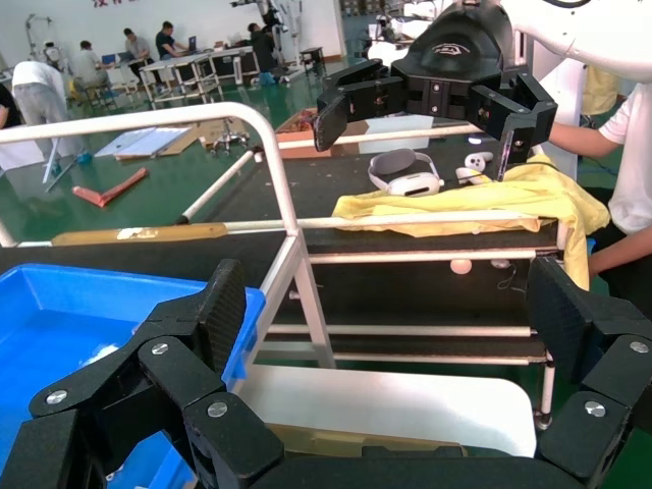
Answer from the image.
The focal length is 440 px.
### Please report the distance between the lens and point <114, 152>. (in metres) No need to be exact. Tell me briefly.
It's roughly 5.0 meters from the lens.

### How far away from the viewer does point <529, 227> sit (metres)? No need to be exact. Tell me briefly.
1.1 meters, roughly.

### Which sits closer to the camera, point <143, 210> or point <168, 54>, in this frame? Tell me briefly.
Point <143, 210> is closer to the camera.

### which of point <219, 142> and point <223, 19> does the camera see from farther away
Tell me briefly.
It would be point <223, 19>.

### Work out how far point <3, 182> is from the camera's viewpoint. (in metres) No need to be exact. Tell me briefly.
I'd estimate 4.6 meters.

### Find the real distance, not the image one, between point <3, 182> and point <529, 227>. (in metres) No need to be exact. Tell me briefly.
Best guess: 5.1 meters.

